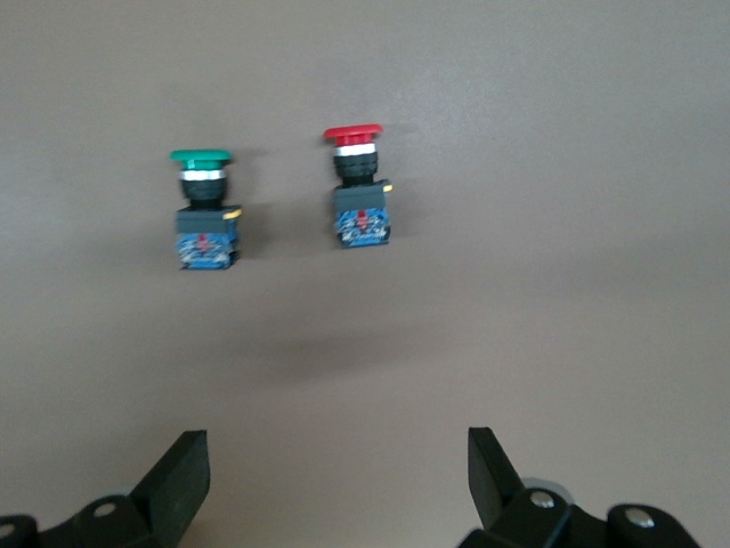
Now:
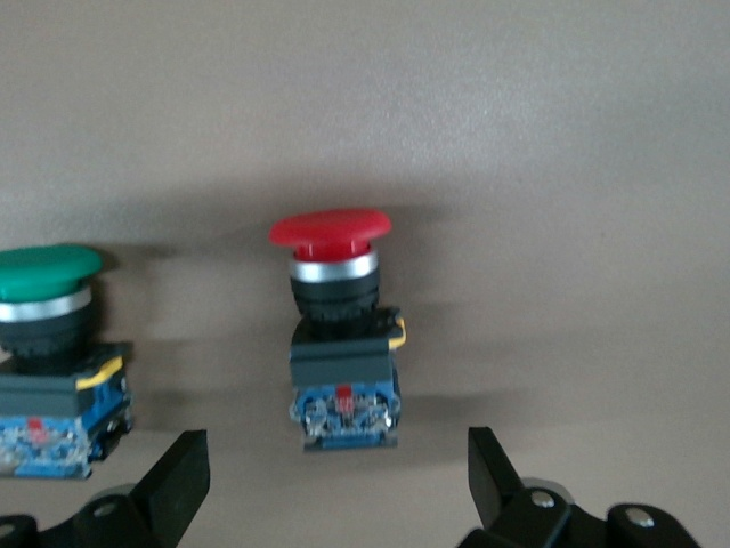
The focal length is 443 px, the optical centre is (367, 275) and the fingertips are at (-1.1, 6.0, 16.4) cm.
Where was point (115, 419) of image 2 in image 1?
[235, 245]
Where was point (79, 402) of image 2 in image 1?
[225, 225]
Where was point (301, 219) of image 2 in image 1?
[336, 128]
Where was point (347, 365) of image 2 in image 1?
[363, 199]
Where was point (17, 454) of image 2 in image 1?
[192, 256]
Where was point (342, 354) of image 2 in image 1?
[360, 193]
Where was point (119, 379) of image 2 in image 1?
[236, 225]
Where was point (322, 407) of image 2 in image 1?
[350, 222]
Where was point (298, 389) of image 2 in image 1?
[338, 213]
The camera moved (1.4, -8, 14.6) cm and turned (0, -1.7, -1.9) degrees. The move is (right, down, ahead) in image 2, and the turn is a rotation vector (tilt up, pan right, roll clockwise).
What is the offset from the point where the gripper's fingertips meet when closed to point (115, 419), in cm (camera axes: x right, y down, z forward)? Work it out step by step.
Same point in image 1: (235, 245)
Lens distortion: small
With the camera's turn undone = (235, 245) rotated by (0, 1.7, 1.9) degrees = (250, 241)
Parallax in y = 241 - 419 = -178 px
Pixels from centre = 241 - 275 = -34 px
Depth = (focal length * move down - pixels from centre * move ahead) / parallax = (443 * (-8) - (-34) * 14.6) / (-178) = (-3544 - (-496.4)) / (-178) = -3047.6 / (-178) = 17.1 cm
Right of the camera = (x - centre x) * depth / focal length = (115 - 367) * 17.1 / 443 = -9.7 cm
Down from the camera = (y - centre y) * depth / focal length = (419 - 275) * 17.1 / 443 = 5.6 cm
From the fingertips = (right, down, depth) - fingertips = (-9.7, 5.6, 17.1) - (-1.1, 6.0, 16.4) = (-8.6, -0.4, 0.7) cm
Between the fingers? no
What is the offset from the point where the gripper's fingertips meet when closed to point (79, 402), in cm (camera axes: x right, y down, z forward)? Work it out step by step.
Same point in image 1: (225, 225)
Lens distortion: small
With the camera's turn undone = (225, 225) rotated by (0, 1.7, 1.9) degrees = (241, 221)
Parallax in y = 221 - 402 = -181 px
Pixels from centre = 221 - 275 = -54 px
Depth = (focal length * move down - pixels from centre * move ahead) / parallax = (443 * (-8) - (-54) * 14.6) / (-181) = (-3544 - (-788.4)) / (-181) = -2755.6 / (-181) = 15.2 cm
Right of the camera = (x - centre x) * depth / focal length = (79 - 367) * 15.2 / 443 = -9.9 cm
Down from the camera = (y - centre y) * depth / focal length = (402 - 275) * 15.2 / 443 = 4.4 cm
From the fingertips = (right, down, depth) - fingertips = (-9.9, 4.4, 15.2) - (-1.1, 6.0, 16.4) = (-8.8, -1.6, -1.2) cm
Between the fingers? no
